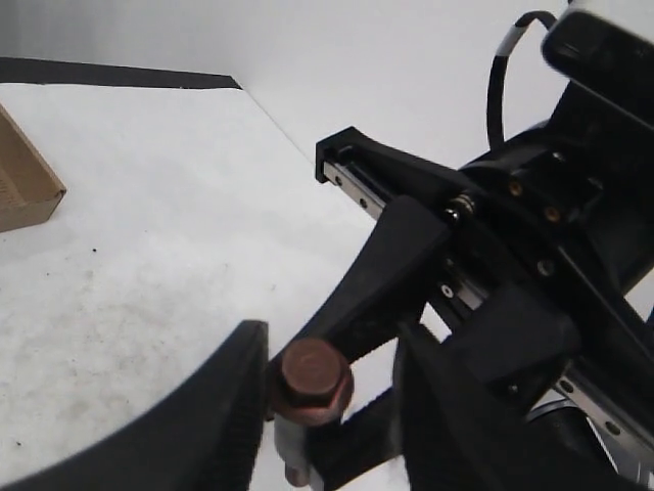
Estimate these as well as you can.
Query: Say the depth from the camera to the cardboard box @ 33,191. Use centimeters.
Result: 45.2cm.
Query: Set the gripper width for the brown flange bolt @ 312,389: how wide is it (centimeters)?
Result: 1.8cm.
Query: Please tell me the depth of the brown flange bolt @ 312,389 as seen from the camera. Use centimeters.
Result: 11.1cm.
